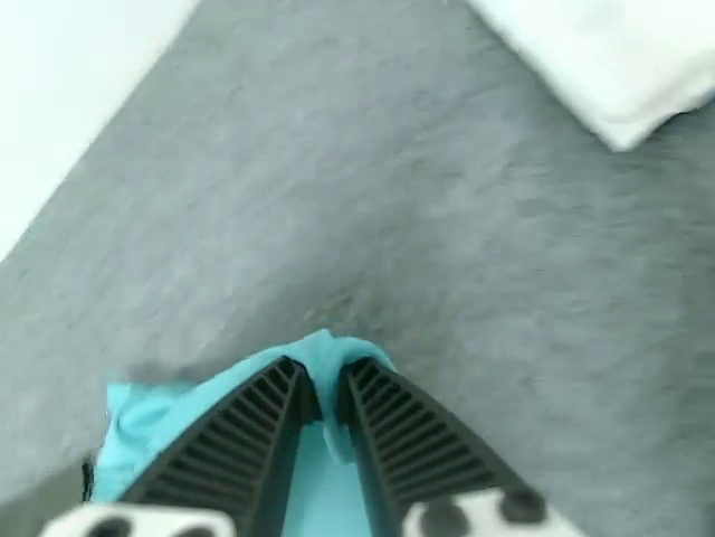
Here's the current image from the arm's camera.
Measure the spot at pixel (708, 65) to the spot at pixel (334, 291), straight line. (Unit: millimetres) 251 millimetres
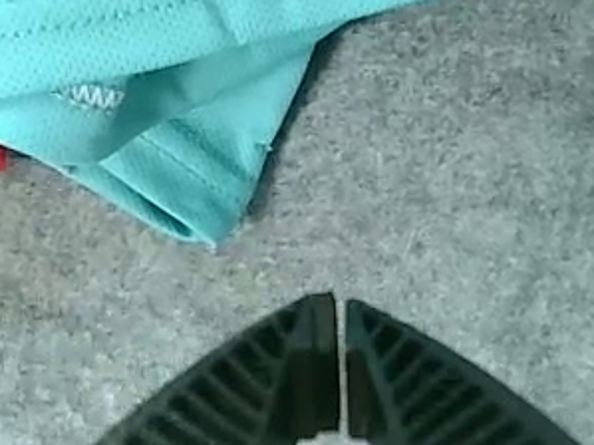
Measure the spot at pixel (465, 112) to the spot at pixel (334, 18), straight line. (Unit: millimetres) 50 millimetres
